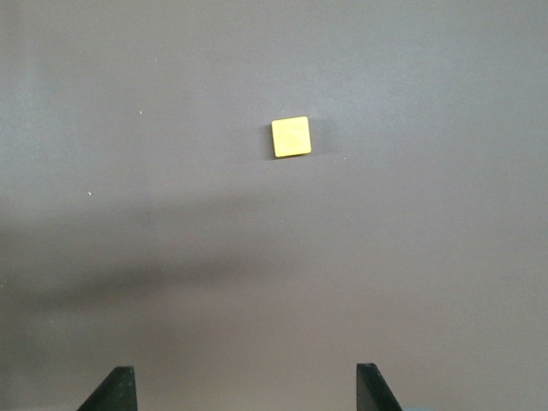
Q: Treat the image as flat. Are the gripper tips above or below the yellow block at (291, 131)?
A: below
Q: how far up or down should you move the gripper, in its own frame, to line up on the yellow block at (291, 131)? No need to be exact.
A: up by 6in
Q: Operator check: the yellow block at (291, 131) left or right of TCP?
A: right
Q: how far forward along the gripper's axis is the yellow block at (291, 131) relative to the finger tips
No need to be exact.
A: approximately 15in
